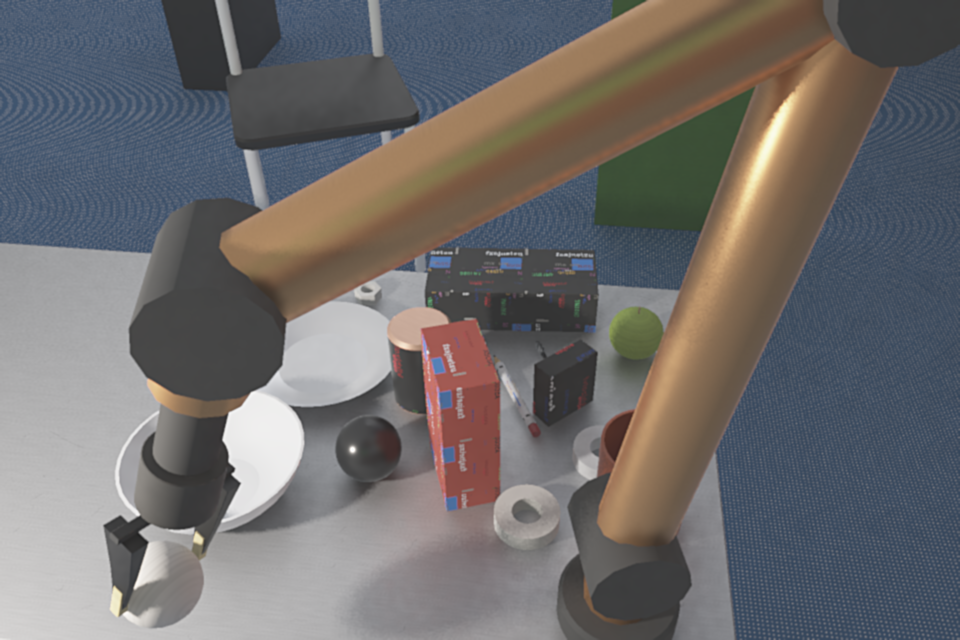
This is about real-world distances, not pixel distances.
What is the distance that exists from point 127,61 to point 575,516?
11.010 feet

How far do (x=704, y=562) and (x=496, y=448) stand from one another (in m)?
0.234

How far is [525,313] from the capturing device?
1077mm

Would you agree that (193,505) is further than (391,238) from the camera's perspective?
Yes

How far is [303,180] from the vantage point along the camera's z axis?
2659mm

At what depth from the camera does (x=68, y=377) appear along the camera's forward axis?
3.418 ft

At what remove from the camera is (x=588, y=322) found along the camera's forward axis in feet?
3.548

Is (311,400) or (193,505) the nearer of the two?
(193,505)

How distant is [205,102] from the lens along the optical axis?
3117 millimetres

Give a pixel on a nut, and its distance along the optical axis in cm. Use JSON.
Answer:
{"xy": [368, 293], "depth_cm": 113.7}

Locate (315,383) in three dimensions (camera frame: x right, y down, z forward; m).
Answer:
(-0.202, 0.078, 1.021)

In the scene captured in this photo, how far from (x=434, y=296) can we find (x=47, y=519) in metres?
0.503

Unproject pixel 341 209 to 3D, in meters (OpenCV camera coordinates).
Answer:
(-0.074, -0.059, 0.446)

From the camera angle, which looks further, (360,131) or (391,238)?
(360,131)

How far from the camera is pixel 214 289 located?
440mm

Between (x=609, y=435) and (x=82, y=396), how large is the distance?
25.34 inches

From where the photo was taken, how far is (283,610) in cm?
78.8

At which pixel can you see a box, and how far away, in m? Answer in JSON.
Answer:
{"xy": [564, 382], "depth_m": 0.934}

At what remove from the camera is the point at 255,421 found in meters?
0.939
